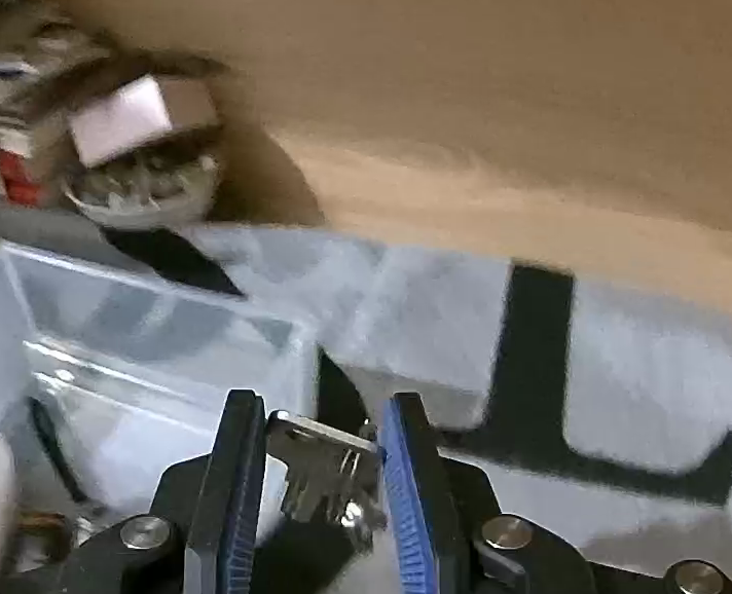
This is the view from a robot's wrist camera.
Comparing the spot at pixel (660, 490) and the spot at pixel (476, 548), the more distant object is the spot at pixel (660, 490).
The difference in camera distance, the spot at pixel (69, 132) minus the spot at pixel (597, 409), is 66 millimeters.
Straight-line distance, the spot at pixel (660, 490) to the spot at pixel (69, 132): 408 millimeters.
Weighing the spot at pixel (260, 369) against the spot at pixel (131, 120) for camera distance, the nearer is the spot at pixel (260, 369).
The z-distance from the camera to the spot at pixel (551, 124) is 372 millimeters.
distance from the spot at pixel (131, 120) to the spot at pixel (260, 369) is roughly 193 millimeters
